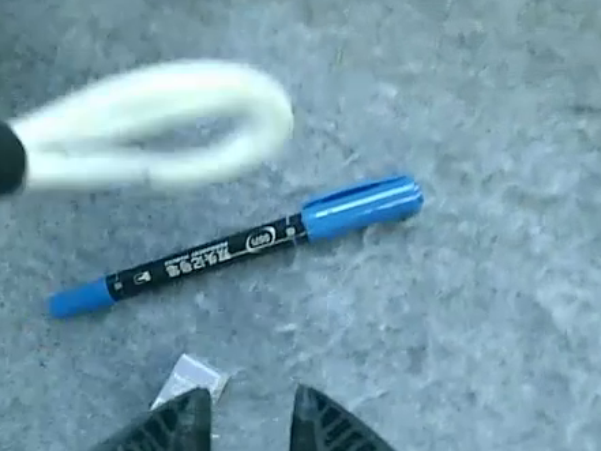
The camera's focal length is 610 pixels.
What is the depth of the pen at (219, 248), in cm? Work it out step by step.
True size ≈ 14.2 cm
Edge pixels: (49, 300), (420, 189)
Size in pixels = √((420 - 49)² + (300 - 189)²) = 387 px
Distance = focal length · true size / size in pixels = 610 · 14.2 / 387 = 22.4 cm
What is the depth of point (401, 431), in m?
0.208
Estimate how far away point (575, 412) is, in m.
0.197
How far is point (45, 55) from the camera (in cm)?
25.6
